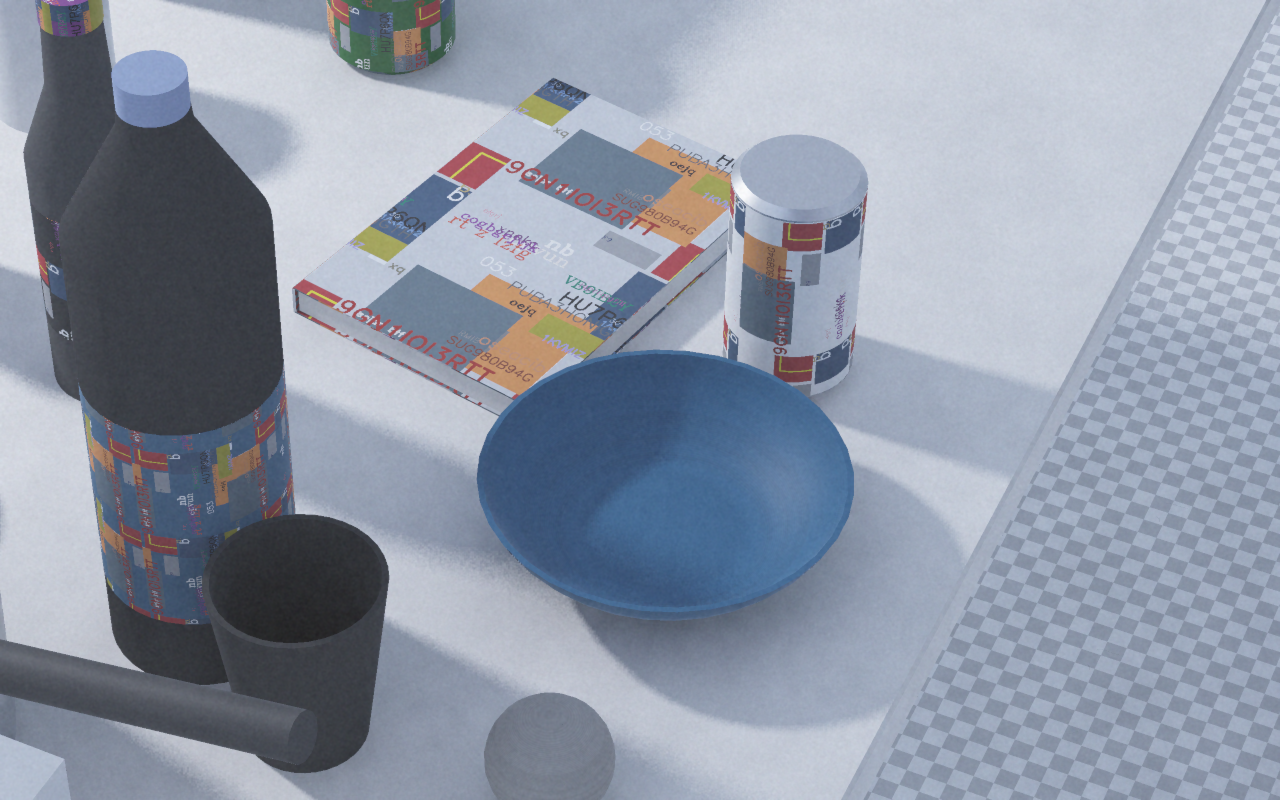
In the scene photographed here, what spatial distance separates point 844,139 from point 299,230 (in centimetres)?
30.5

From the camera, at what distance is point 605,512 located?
59.24 inches

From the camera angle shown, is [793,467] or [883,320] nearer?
[793,467]

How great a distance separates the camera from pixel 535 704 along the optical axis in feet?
4.412

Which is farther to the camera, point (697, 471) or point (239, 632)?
point (697, 471)

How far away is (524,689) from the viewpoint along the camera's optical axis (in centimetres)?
142.5

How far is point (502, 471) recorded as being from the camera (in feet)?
4.885

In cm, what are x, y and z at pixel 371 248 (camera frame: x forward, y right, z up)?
(162.6, -13.9, 7.8)

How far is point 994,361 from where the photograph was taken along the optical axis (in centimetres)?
159.6

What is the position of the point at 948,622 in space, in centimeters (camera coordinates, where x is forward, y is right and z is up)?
(148.1, 14.5, -10.5)

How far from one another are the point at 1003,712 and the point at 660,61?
2.532 ft

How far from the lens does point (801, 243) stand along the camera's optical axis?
149.8cm

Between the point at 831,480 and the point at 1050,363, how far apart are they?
17.0 centimetres

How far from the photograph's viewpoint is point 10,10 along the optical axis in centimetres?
166.3

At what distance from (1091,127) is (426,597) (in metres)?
0.507

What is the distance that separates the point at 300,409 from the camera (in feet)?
5.117

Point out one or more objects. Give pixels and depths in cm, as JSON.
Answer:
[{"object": "ball", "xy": [549, 750], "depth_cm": 133.0}, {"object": "can", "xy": [795, 260], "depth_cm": 150.6}]

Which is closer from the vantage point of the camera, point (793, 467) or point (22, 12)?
point (793, 467)
